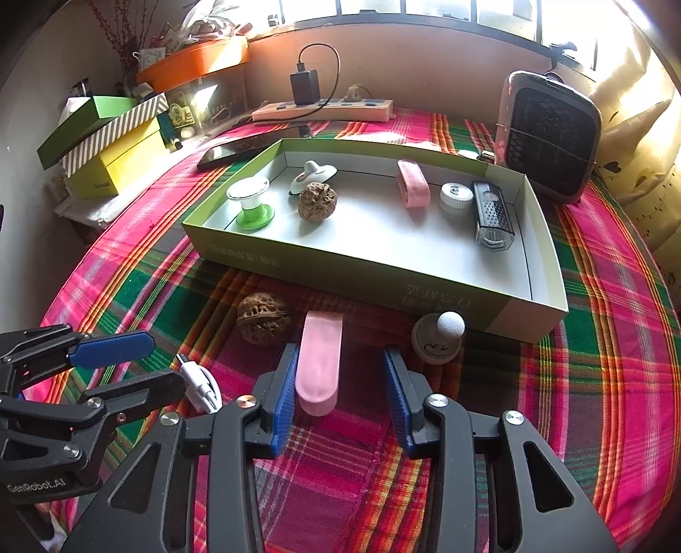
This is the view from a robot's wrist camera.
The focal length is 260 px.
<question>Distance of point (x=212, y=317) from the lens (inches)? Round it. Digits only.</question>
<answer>6</answer>
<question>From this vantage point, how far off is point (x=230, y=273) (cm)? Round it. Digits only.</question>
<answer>17</answer>
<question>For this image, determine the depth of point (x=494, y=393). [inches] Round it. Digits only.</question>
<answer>4</answer>
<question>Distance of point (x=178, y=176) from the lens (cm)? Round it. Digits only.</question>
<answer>30</answer>
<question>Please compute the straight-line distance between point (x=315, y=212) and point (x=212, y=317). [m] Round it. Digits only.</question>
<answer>0.10</answer>
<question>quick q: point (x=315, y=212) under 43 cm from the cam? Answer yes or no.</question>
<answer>Yes</answer>
